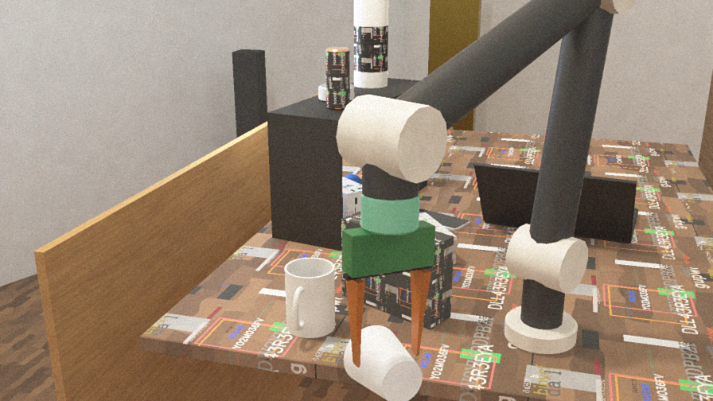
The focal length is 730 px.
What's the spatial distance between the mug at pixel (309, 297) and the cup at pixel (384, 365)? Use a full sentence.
The vector from the mug at pixel (309, 297) to the cup at pixel (384, 365) has a length of 0.3 metres.
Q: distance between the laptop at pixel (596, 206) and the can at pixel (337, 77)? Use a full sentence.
The actual distance between the laptop at pixel (596, 206) and the can at pixel (337, 77) is close to 0.6 metres.
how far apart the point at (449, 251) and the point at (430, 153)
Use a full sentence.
The 3D distance between the point at (449, 251) and the point at (430, 153) comes to 0.4 metres.
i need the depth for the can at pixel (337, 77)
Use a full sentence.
The can at pixel (337, 77) has a depth from the camera of 1.6 metres.
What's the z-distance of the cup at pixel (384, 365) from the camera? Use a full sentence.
The camera sees the cup at pixel (384, 365) at a depth of 0.9 metres.
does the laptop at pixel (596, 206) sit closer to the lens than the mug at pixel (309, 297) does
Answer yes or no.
no
